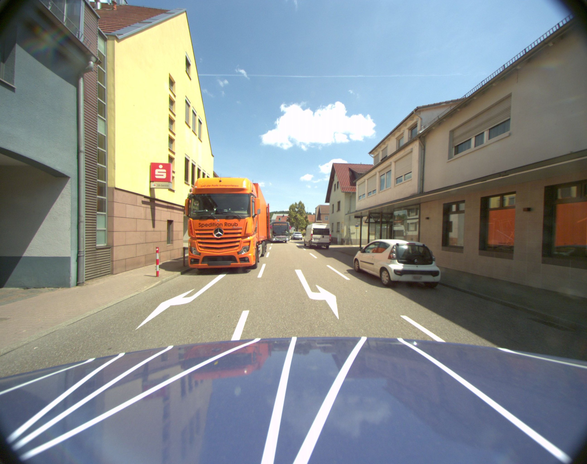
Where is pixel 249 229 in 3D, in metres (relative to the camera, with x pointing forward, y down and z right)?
(7.80, -0.17, -1.69)

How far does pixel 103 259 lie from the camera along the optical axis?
6720 mm

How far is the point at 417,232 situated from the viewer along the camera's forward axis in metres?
11.6

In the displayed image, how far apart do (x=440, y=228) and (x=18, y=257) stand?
14.6m

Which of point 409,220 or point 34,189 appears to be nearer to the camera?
point 34,189

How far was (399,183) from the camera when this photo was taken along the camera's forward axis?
13.4m

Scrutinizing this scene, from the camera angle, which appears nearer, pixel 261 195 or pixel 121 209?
pixel 121 209

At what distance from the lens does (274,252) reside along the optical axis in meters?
16.9

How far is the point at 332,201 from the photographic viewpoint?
3324 centimetres

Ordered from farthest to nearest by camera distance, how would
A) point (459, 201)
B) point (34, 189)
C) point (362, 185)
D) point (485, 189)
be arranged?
point (362, 185) → point (459, 201) → point (485, 189) → point (34, 189)

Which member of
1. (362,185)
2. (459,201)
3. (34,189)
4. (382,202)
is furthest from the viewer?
(362,185)

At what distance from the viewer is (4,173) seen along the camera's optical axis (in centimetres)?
521

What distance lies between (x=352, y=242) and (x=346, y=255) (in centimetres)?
984

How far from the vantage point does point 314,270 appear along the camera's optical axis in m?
9.07

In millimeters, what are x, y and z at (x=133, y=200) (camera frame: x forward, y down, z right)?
(7945, -1302, -6207)

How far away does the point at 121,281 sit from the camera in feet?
22.4

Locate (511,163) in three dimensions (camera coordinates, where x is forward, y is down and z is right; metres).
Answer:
(6.60, -2.28, 6.95)

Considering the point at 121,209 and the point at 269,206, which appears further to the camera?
the point at 269,206

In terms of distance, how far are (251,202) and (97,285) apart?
17.9 ft

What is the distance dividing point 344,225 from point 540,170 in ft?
69.3

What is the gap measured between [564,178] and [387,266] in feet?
16.0

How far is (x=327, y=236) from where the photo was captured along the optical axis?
1955 centimetres

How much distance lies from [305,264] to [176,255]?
7.20m
